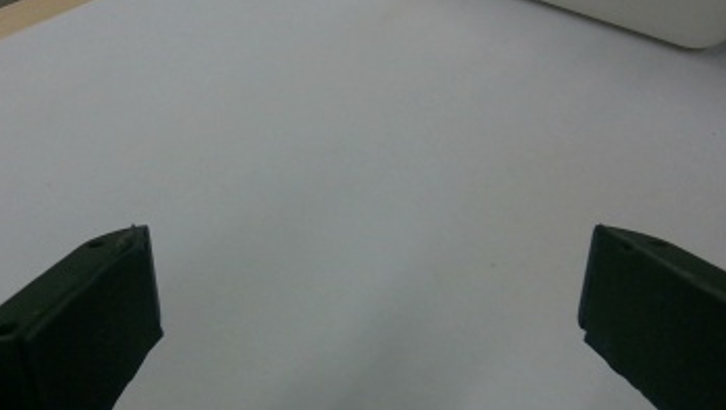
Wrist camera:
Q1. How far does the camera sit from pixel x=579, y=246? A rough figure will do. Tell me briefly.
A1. 21 cm or so.

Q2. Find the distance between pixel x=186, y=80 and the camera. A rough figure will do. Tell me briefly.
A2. 28 cm or so.

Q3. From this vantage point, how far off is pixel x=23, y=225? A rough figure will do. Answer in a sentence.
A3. It's roughly 21 cm from the lens.

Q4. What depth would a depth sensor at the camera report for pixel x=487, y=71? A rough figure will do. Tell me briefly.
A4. 30 cm, roughly.

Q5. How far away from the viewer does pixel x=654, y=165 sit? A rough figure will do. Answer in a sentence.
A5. It's roughly 25 cm from the lens.

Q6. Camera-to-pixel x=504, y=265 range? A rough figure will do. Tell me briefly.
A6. About 20 cm from the camera.

